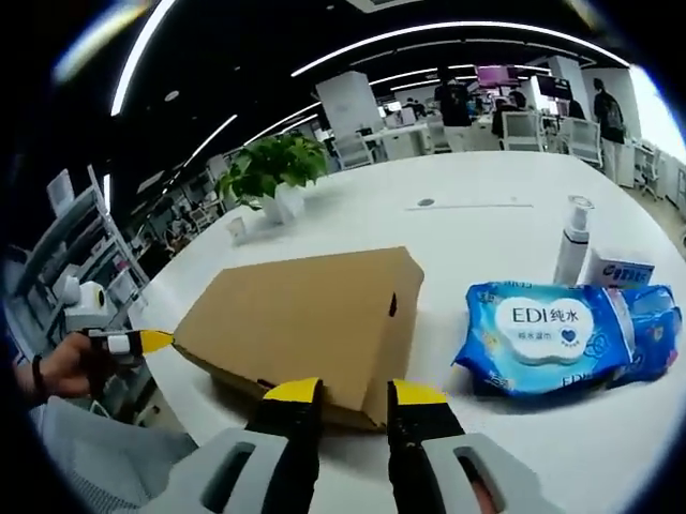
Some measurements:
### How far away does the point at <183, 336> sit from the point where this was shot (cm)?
21.6 cm

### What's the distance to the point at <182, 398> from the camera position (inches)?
9.9 in

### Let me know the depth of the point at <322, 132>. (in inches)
201.6 in

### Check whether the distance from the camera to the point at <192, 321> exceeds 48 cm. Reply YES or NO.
NO

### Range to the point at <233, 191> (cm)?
60.0 cm

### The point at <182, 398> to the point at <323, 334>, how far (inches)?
12.7 in

